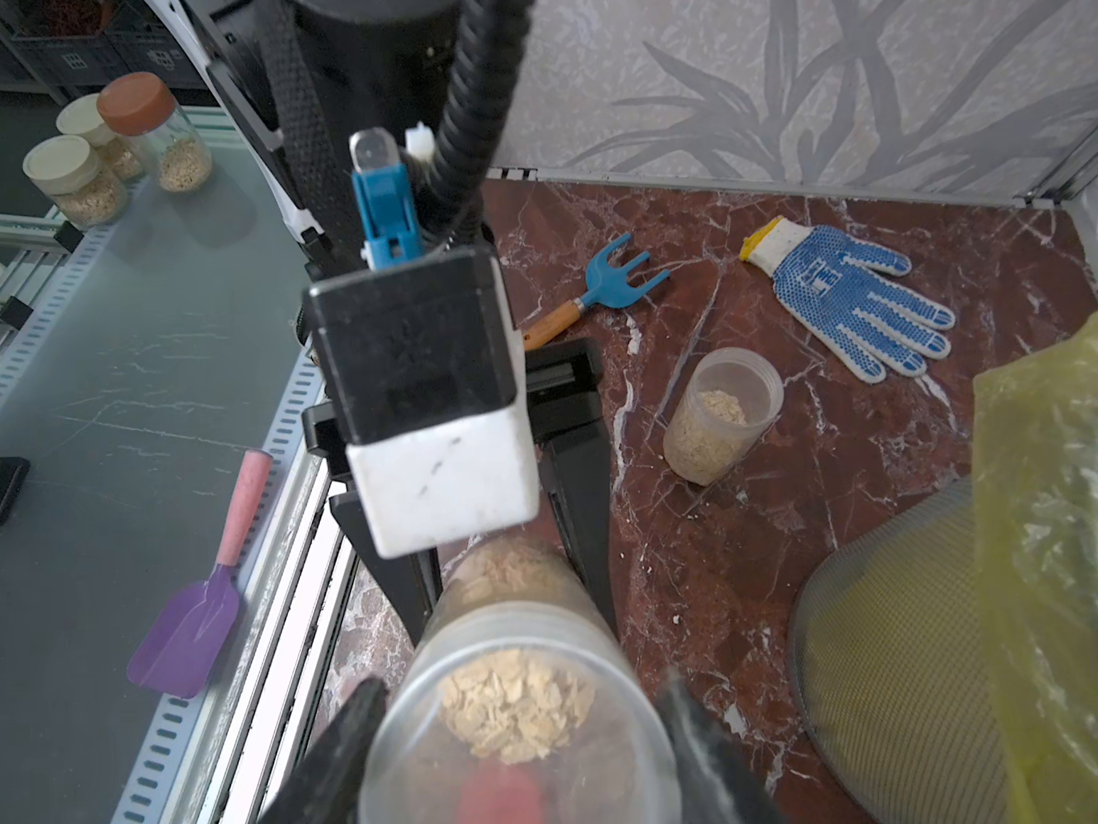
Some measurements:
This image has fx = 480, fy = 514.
Q1. Is it untrue that the slim jar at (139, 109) is not left of the blue-dotted glove?
A1. yes

Q2. After rotating the picture a whole turn, is the blue-dotted glove on the right or left of the slim jar?
A2. right

Q3. Tearing strips off a print of this image starting at its bottom, which of the slim jar or the blue-dotted glove is torn away first?
A3. the blue-dotted glove

